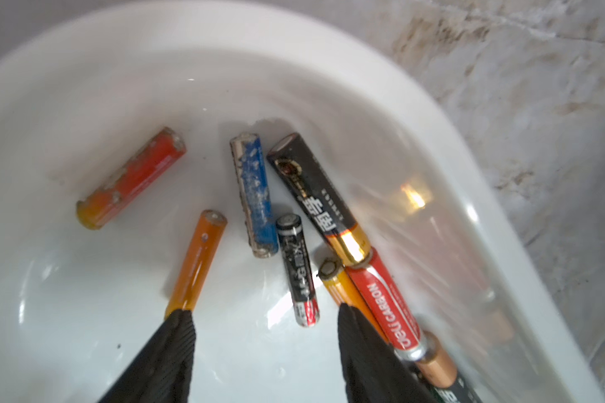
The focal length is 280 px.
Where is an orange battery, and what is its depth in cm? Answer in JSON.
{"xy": [159, 153], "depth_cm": 9.8}
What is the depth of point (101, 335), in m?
0.118
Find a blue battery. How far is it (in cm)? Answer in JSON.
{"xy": [245, 145], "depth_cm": 9.8}
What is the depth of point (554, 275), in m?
0.129
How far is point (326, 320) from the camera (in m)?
0.124
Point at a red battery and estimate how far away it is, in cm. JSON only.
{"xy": [370, 276], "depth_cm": 10.7}
